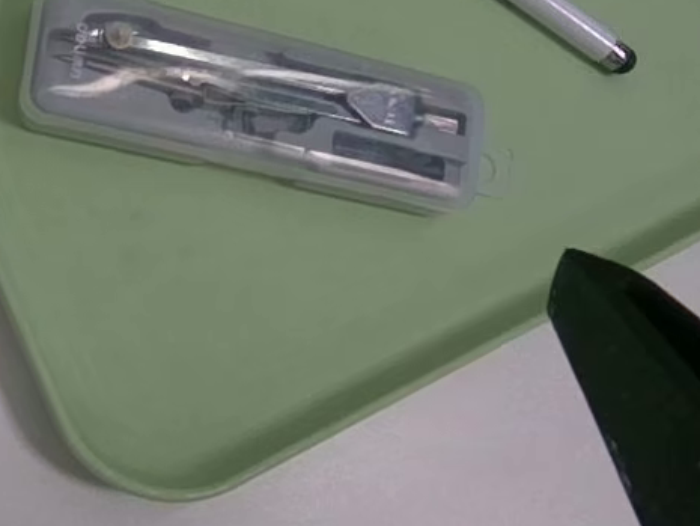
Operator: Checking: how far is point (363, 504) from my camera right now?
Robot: ~10.5in
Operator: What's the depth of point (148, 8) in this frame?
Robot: ~9.3in
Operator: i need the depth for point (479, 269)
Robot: ~11.6in
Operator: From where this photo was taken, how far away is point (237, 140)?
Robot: ~9.7in
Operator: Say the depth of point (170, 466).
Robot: ~9.4in
